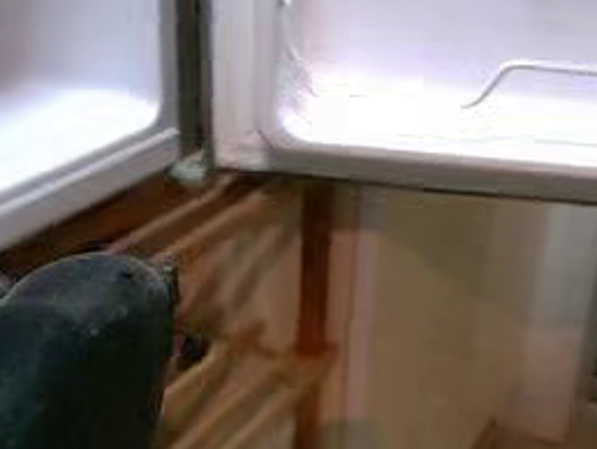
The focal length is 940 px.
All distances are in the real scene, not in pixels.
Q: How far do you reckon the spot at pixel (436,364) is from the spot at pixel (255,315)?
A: 29.0 cm
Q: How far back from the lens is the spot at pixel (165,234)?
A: 61.6 cm
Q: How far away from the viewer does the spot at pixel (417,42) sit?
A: 52.7 cm
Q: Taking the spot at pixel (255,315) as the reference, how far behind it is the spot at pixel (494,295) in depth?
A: 29.9 cm
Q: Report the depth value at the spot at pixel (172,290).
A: 10.6 cm
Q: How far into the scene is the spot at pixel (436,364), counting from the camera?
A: 95.2 cm
